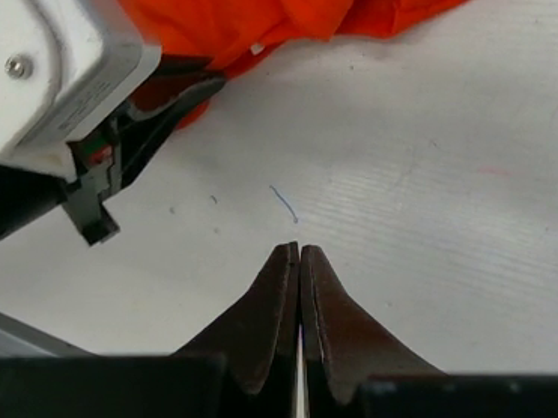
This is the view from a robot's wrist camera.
Query: So which is further, the surface at (336, 302) or the surface at (155, 143)?
Result: surface at (155, 143)
Query: Looking at this photo, what's the depth of the surface at (333, 226)? Give it in inches. Digits only.
Result: 11.7
Query: What's the length of the vector from the surface at (328, 209) to the surface at (297, 39)? Give it in inches. Digits only.
Result: 3.4
Query: Which is farther away in this picture, the surface at (328, 209) or the surface at (65, 83)?
Result: surface at (328, 209)
Query: Guess how far the surface at (297, 39) is from the lens. Give it in inches. Digits only.
Result: 11.3
Query: Would you say the surface at (226, 47) sits under 7.3 inches away from the camera?
Result: No
